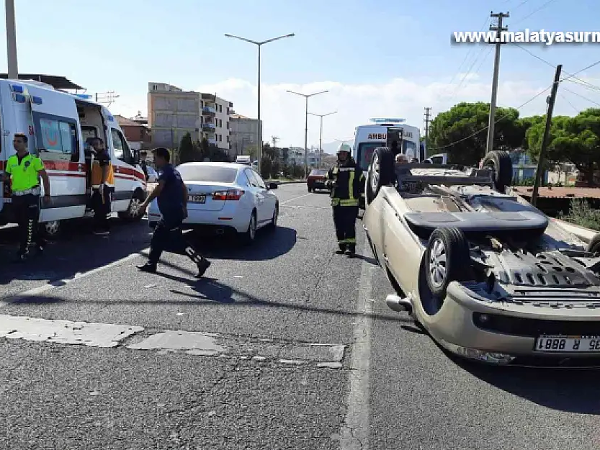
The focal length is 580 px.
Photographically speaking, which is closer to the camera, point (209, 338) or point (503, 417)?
point (503, 417)

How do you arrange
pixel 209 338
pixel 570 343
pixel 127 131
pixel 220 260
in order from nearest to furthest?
pixel 570 343 < pixel 209 338 < pixel 220 260 < pixel 127 131

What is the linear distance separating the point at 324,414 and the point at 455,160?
170 ft

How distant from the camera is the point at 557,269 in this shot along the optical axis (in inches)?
185

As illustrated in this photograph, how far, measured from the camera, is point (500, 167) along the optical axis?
25.8 ft

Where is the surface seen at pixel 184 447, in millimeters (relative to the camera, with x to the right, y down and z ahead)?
(-602, 1163, 3035)

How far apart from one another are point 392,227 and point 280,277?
1.86 m

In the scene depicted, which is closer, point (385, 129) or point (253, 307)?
point (253, 307)

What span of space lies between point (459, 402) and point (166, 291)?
359 centimetres

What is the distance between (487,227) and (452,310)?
53.8 inches

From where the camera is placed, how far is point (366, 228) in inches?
317

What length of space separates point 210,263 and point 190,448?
16.4 feet

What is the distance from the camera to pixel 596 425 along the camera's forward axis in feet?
11.7

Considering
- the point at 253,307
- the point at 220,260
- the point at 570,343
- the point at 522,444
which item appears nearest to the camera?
the point at 522,444

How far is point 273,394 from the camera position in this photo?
3.76 meters

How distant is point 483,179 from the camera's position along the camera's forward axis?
7692 mm

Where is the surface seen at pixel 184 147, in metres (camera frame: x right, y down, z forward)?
(-13.04, -8.65, 65.26)

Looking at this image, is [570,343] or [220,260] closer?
[570,343]

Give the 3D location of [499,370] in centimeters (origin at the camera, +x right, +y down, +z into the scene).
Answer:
(153, 112, 450)

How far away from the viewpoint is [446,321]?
4.34 m

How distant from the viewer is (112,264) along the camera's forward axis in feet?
25.7

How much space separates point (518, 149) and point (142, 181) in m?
47.0

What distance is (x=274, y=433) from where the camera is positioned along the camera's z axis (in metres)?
3.24
